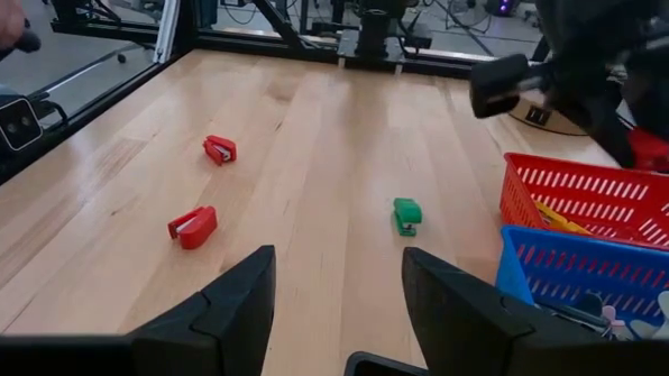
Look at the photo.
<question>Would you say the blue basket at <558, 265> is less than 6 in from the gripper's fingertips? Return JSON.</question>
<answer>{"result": false}</answer>
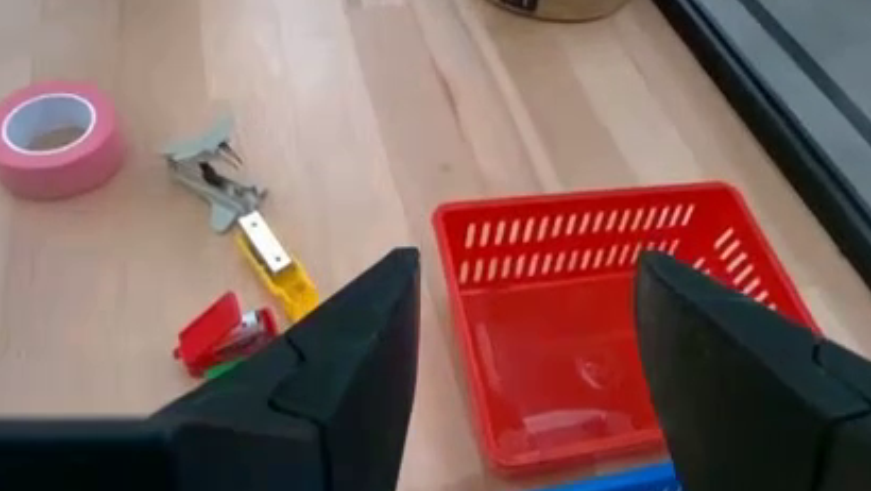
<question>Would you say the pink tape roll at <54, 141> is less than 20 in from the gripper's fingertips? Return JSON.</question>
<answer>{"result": true}</answer>
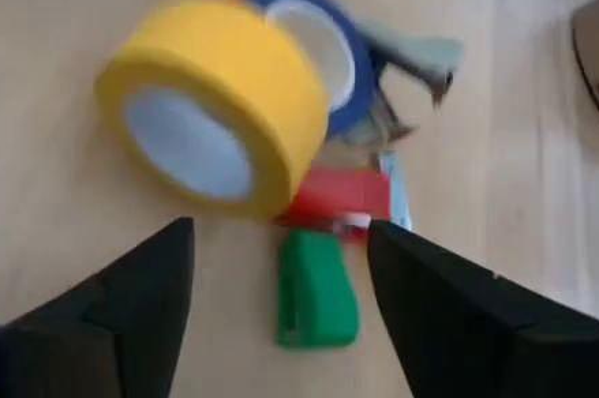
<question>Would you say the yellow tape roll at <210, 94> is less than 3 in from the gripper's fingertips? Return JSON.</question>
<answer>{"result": true}</answer>
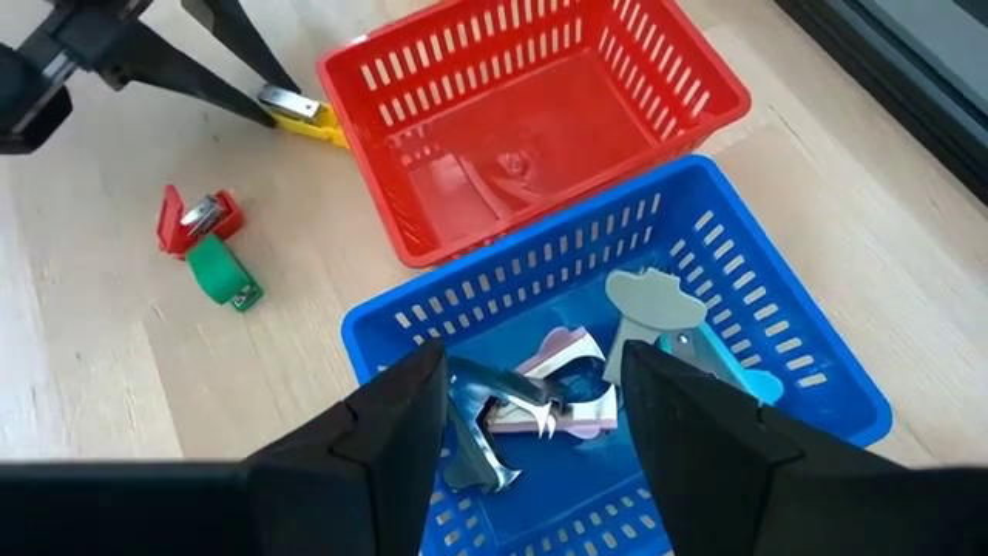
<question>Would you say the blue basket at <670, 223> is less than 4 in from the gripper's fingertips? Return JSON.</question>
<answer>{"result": false}</answer>
